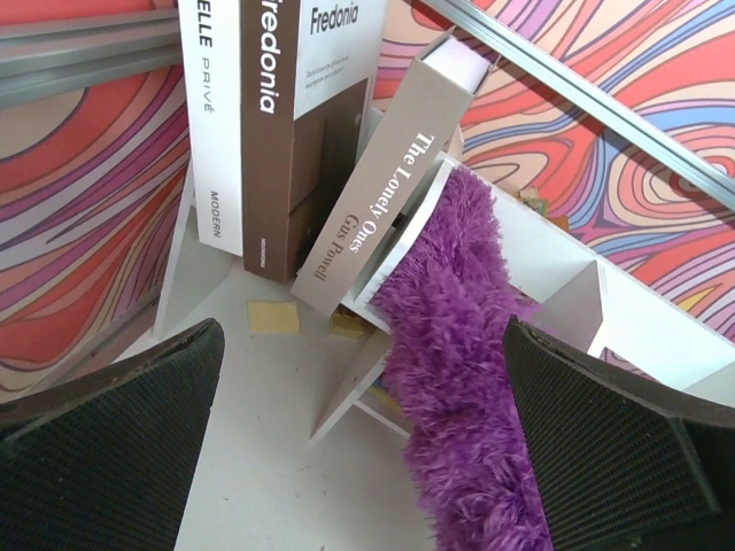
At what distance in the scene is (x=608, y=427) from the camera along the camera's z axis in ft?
0.282

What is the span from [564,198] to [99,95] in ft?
2.154

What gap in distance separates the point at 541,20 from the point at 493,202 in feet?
1.061

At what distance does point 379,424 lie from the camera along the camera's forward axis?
0.646 metres

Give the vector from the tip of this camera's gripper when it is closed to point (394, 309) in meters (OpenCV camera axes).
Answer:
(0.026, 0.013, 0.255)

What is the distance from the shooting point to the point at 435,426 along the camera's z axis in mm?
340

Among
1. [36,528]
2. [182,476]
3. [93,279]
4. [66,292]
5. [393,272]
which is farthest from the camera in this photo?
[93,279]

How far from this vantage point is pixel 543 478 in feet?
0.384

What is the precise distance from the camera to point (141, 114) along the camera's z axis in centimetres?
42.3

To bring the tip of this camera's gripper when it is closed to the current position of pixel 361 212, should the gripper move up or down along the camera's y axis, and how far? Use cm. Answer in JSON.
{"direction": "up", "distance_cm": 6.3}

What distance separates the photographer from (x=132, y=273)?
592 mm

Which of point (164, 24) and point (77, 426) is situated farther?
point (164, 24)

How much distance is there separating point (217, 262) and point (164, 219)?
3.38 inches

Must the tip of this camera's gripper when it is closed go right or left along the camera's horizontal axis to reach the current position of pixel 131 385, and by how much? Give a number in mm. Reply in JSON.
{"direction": "left", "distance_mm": 46}

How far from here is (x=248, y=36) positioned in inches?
10.85

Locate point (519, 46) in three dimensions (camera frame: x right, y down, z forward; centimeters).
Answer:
(20.4, -30.7, 60.1)

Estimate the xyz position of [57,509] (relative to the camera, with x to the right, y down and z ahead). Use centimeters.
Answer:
(-4.8, 3.7, 7.0)

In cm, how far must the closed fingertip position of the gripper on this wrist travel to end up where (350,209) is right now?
19.5

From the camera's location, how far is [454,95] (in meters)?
0.265

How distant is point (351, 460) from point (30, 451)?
1.878ft

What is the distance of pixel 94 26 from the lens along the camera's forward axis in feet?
1.006

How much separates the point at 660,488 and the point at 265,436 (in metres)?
0.547

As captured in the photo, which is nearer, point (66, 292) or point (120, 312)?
point (66, 292)

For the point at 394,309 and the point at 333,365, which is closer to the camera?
the point at 394,309

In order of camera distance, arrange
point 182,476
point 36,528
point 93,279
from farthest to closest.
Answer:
point 93,279 → point 182,476 → point 36,528

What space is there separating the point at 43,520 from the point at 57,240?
43.7cm

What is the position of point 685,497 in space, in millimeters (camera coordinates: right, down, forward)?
(47, 33, 66)
